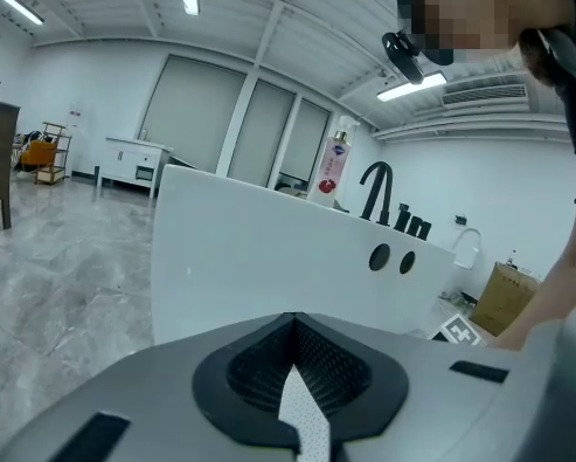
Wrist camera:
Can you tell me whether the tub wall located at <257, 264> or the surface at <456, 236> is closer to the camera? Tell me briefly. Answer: I'd say the tub wall located at <257, 264>.
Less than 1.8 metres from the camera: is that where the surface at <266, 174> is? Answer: No.
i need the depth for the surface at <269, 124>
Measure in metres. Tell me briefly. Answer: 3.22 metres from the camera.
